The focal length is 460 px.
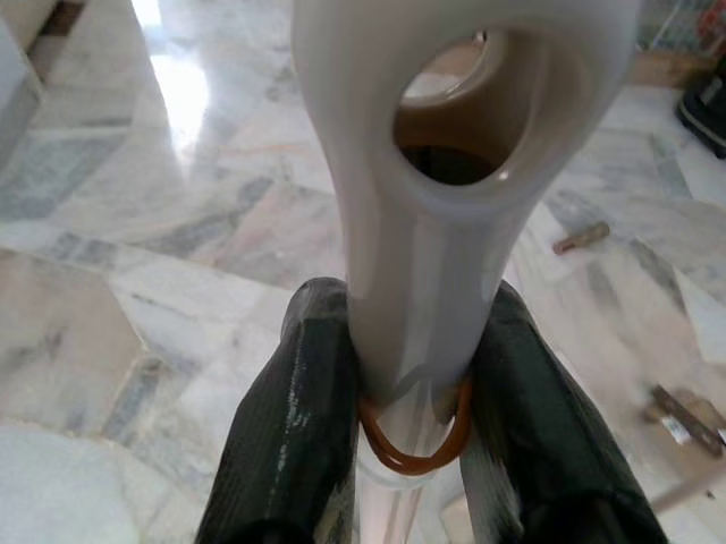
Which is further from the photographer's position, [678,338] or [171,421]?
[678,338]

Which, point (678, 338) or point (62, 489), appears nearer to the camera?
point (62, 489)

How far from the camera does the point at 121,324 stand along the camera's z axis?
2.964 ft

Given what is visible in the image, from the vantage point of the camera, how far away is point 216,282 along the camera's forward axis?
974 mm

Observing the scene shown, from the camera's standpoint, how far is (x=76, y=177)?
3.620 feet

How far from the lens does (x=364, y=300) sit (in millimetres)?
65

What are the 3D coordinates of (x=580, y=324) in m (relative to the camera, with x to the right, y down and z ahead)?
(0.461, 0.117, 1.001)

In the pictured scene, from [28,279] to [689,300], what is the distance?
1456 mm

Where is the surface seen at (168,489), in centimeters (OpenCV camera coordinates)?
(-32.5, 35.7, 75.3)

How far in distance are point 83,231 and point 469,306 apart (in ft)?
3.774

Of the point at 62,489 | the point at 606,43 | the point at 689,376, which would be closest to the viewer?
the point at 606,43

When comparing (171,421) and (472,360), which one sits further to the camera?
(171,421)

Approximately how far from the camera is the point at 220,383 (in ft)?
2.817

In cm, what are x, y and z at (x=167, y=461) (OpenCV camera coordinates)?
(-33.7, 32.2, 77.6)

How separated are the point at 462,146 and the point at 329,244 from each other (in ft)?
3.272

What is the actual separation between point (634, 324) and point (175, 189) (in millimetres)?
1103

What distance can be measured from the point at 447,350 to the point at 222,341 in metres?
0.897

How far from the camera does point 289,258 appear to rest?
1.027 meters

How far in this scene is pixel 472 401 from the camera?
7.4 cm

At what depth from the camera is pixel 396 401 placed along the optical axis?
0.073 metres

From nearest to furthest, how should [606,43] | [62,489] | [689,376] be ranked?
[606,43] < [62,489] < [689,376]

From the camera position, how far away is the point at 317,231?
1075 mm

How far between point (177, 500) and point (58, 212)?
0.701 m
